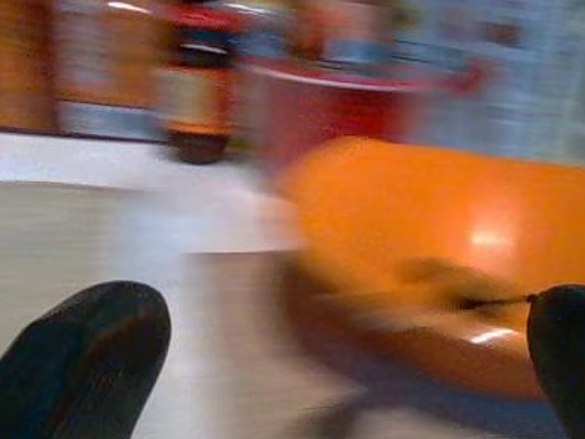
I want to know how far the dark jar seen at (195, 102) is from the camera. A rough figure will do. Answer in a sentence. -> That's 46 cm.
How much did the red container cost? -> The photo can't tell me that.
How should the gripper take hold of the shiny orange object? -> Slowly, with a gentle, steady grip.
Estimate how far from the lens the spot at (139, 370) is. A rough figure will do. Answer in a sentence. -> Its depth is about 9 cm.
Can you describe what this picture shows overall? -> The view is blurred by motion, with two dark gripper fingers at the bottom corners. A large, shiny orange object sits on the right, with a red container and a dark bottle-like item behind it. They are on or around a pale surface.
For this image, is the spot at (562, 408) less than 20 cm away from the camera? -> Yes.
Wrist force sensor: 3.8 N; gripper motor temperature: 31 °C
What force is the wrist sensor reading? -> The wrist force sensor reads 3.8 N.
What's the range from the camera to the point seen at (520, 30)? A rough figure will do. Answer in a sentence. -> The point seen at (520, 30) sits about 43 cm away.
